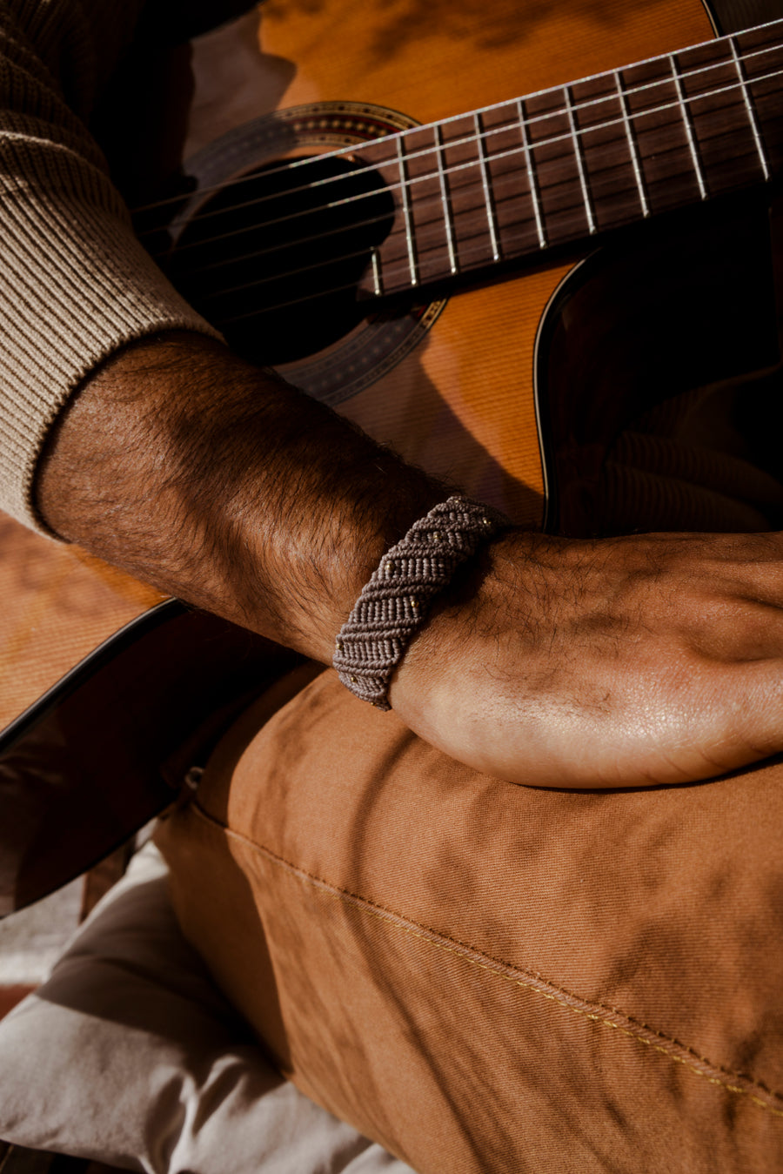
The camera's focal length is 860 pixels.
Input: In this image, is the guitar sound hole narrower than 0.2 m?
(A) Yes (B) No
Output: (A)
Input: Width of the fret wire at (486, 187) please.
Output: 0.002 m
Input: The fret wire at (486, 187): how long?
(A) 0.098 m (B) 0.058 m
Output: (B)
